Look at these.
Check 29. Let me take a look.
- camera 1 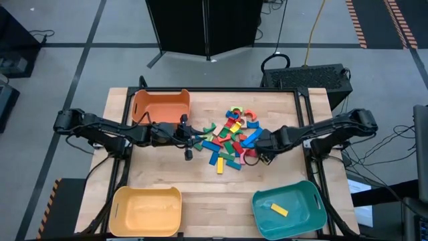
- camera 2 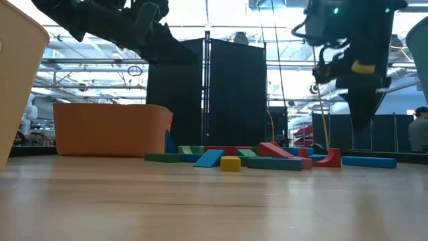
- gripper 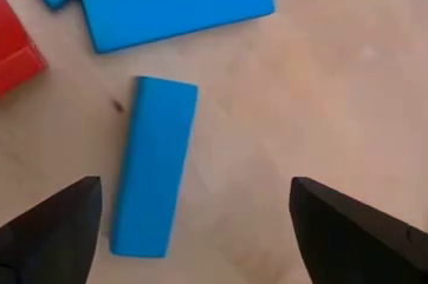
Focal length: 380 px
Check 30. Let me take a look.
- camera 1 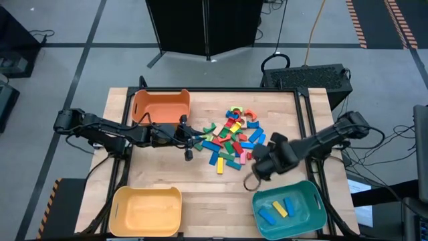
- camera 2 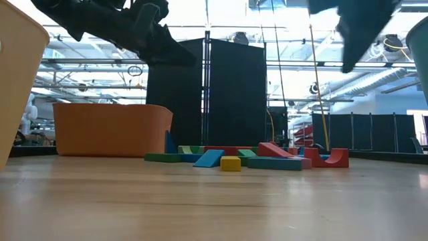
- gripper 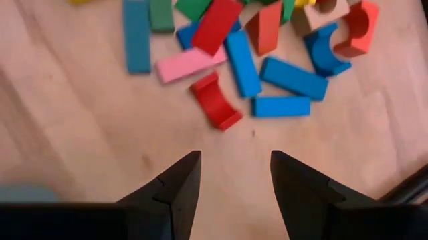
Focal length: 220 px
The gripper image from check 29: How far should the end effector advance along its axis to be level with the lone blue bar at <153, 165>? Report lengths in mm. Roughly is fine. around 45 mm
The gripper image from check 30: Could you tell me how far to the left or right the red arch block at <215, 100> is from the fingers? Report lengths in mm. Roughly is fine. 10 mm left
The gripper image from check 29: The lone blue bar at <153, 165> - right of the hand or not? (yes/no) no
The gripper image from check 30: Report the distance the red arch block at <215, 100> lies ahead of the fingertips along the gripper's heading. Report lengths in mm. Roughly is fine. around 140 mm
